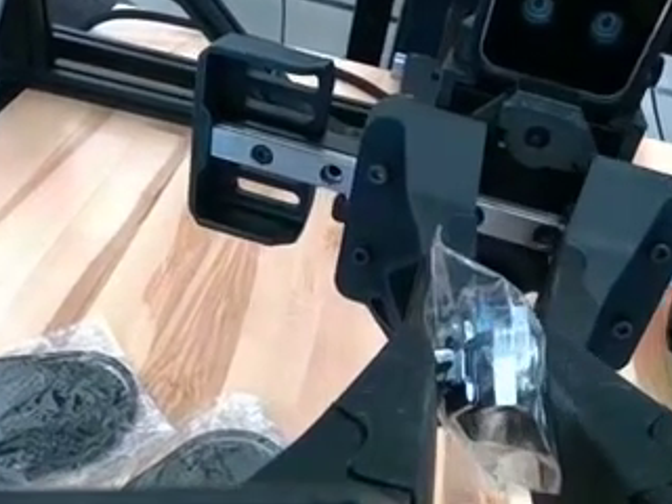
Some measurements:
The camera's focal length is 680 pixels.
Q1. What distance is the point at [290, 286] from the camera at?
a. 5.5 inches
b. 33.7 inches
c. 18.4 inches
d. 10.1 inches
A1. c

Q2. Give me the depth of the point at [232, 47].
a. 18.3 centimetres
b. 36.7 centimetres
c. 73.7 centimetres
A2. a

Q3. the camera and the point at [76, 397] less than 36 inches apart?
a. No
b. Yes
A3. b

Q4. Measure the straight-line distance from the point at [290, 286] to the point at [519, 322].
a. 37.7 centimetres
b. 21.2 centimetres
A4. a

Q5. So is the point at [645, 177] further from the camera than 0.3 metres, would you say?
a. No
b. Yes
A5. a

